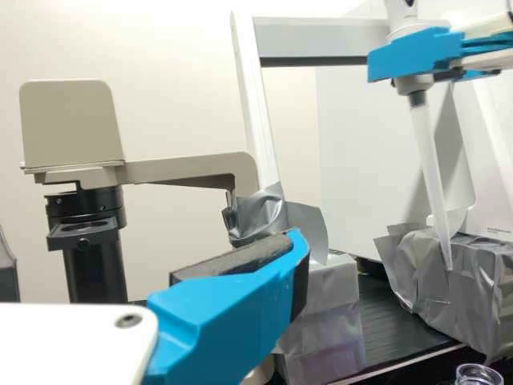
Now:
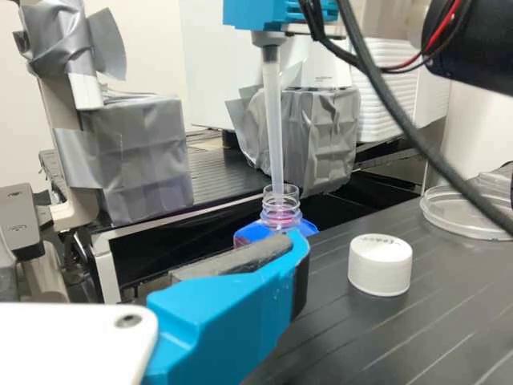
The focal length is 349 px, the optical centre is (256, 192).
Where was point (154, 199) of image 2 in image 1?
[328, 364]
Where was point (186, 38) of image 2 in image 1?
[324, 171]
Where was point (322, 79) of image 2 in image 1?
[497, 232]
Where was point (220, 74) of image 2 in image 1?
[361, 205]
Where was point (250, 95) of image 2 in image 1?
[401, 233]
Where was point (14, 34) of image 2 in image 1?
[222, 212]
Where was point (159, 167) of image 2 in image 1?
[334, 331]
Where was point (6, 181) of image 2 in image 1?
[150, 285]
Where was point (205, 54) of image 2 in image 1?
[344, 186]
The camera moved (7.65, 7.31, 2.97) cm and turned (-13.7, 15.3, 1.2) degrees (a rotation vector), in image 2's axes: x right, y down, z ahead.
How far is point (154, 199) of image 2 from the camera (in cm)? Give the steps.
Match in image 1: (328, 364)
Lens distortion: small
With the camera's turn undone = (328, 364) rotated by (13.7, -15.3, -1.2) degrees = (234, 267)
Shift in x = 234 - 154 = 80 px
Pixels from centre = 234 - 256 = -22 px
Depth = (focal length · move right - pixels from centre · move ahead) / shift = (349 · 7.65 - (-22) · 2.97) / 80 = (2669.85 - (-65.34)) / 80 = 2735.19 / 80 = 34.2 cm
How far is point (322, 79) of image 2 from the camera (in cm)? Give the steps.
Match in image 1: (497, 232)
Lens distortion: small
With the camera's turn undone = (497, 232) rotated by (13.7, -15.3, -1.2) degrees = (378, 144)
Shift in y = 144 - 79 = 65 px
Pixels from centre = 144 - 192 = -48 px
Depth = (focal length · move down - pixels from centre · move ahead) / shift = (349 · 7.31 - (-48) · 2.97) / 65 = (2551.19 - (-142.56)) / 65 = 2693.75 / 65 = 41.4 cm
